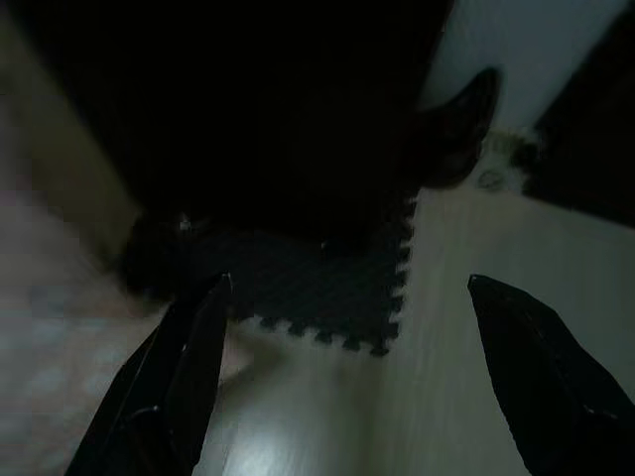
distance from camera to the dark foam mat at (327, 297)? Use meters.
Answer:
Around 0.773 m.
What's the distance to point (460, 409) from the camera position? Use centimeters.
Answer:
Around 69.0 cm.
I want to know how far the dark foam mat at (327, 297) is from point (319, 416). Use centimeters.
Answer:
Around 21.2 cm.
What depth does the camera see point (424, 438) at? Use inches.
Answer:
Around 26.0 in.
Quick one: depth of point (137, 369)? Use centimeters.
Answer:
Around 7.4 cm.
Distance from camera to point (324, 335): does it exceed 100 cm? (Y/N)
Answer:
N.
